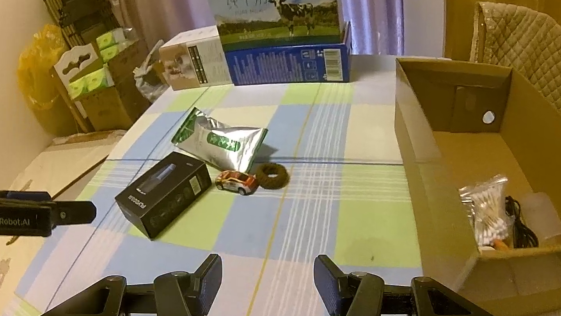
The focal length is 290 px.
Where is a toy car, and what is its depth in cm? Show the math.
Pixel: (239, 182)
Edges: (216, 177), (257, 187)
Size in pixels = √((257 - 216)² + (187 - 177)²) = 42 px
Real size ≈ 6.3 cm
Depth = focal length · real size / size in pixels = 290 · 6.3 / 42 = 43.5 cm
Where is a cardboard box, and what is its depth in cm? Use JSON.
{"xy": [152, 201], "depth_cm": 36.6}
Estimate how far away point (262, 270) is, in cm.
31.3
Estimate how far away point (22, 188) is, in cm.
115.0
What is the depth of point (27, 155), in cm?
129.7
